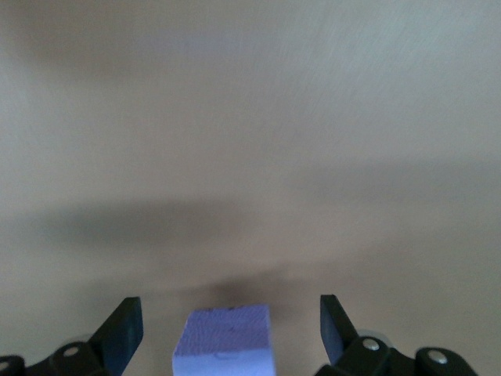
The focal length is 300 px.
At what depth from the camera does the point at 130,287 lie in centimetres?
22.2

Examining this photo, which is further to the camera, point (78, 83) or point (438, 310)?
point (438, 310)

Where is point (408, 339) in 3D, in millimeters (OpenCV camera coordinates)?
(119, 115, 229)

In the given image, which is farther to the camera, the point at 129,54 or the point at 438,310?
the point at 438,310

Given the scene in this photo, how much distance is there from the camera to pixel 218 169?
0.672 feet

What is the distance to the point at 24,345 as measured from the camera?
0.229 metres

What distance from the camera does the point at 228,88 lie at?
0.195 metres

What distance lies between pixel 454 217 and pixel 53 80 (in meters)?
0.286

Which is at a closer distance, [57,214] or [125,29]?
[125,29]

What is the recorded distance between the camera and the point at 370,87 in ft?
0.641

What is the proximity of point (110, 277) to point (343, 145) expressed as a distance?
0.623 ft

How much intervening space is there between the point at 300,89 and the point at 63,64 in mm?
153

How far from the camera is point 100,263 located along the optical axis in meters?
0.218

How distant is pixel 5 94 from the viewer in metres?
0.196

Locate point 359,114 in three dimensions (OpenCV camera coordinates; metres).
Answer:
(0.070, -0.049, 0.199)

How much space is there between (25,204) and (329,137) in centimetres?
21.5

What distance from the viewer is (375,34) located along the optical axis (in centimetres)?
19.0
